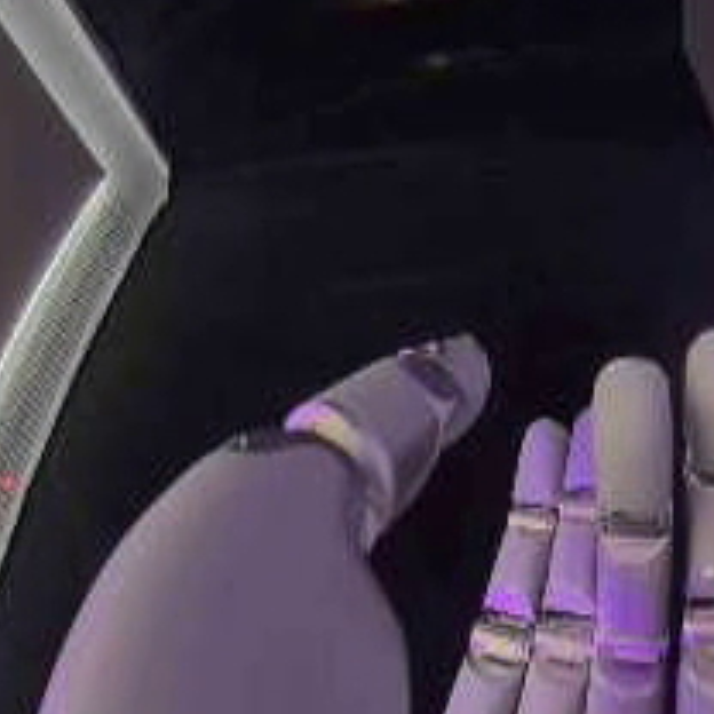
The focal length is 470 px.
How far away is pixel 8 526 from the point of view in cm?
116.8

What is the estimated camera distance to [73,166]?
1513 millimetres

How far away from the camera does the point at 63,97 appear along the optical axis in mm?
1446

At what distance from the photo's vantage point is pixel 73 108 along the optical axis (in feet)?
4.88

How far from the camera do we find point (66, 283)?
4.770ft

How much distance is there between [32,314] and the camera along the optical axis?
4.513 ft

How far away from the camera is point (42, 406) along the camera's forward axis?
1.33 metres

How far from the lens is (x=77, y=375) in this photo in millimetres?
1408

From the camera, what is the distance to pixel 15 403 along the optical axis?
126.0 cm

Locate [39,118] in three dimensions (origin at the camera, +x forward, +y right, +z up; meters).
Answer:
(1.341, -1.040, 0.698)
